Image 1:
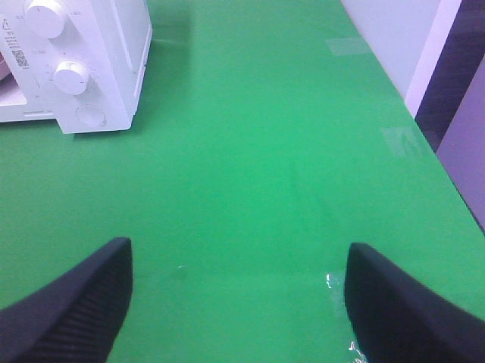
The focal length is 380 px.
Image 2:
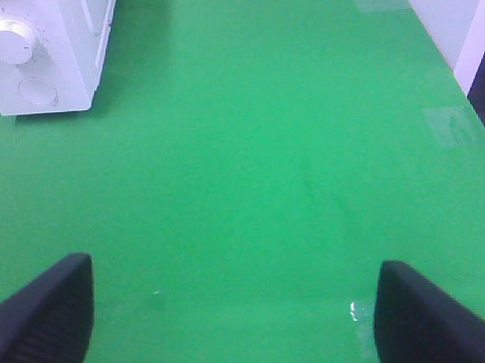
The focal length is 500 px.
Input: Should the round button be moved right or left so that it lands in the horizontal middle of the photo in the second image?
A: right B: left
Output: A
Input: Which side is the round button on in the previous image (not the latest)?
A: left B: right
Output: A
